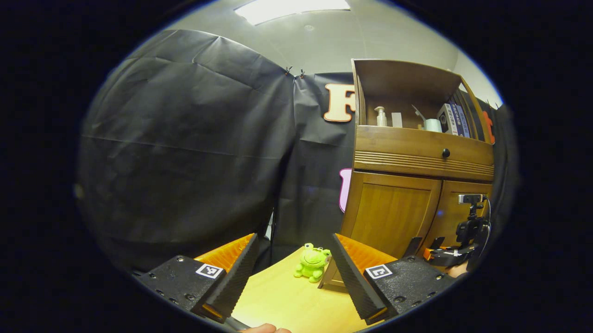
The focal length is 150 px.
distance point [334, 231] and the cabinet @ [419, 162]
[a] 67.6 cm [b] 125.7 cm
[a]
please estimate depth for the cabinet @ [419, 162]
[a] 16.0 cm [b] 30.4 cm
[b]
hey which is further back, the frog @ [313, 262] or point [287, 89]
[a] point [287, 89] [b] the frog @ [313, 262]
[a]
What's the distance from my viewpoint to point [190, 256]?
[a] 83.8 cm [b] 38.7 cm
[b]
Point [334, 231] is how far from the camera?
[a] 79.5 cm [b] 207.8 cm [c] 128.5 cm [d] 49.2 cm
[a]
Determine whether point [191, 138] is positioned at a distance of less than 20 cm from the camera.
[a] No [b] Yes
[a]
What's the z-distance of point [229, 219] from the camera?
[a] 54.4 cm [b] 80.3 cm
[a]
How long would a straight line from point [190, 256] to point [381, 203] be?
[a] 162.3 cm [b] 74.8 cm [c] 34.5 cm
[b]
